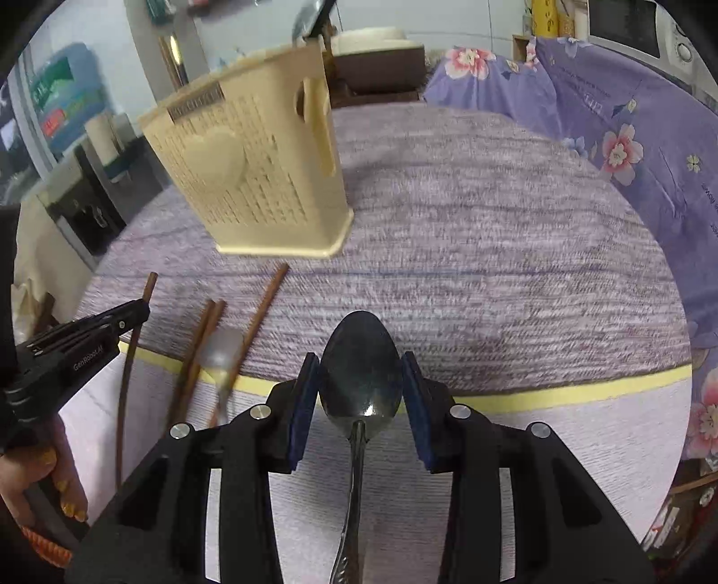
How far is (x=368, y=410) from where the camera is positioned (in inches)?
4.18

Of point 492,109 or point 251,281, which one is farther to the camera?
point 492,109

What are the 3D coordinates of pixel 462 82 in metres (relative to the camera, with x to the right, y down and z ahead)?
(0.253, -0.508, 0.503)

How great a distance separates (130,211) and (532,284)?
1085 millimetres

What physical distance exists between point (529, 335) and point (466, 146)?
0.868 feet

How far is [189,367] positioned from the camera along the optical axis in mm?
172

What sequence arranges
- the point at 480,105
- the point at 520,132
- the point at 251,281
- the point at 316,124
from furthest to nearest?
the point at 480,105
the point at 520,132
the point at 251,281
the point at 316,124

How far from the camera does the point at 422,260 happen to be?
19.8cm

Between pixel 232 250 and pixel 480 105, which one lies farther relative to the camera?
pixel 480 105

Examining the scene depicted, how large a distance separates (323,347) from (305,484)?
8.5 centimetres

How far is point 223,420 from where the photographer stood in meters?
0.14

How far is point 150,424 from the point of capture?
0.15 m

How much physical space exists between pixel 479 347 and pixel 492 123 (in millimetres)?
374

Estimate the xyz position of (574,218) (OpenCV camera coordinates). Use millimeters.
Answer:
(199, -66, 193)

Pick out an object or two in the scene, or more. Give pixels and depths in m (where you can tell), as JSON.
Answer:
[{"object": "large metal spoon", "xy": [361, 360], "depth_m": 0.117}, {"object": "holder", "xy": [251, 175], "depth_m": 0.165}, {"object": "floral purple cover", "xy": [606, 126]}]

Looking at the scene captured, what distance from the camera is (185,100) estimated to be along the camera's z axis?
0.12m

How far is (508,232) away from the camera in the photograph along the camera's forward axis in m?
0.20

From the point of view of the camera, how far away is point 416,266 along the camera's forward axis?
0.641 feet
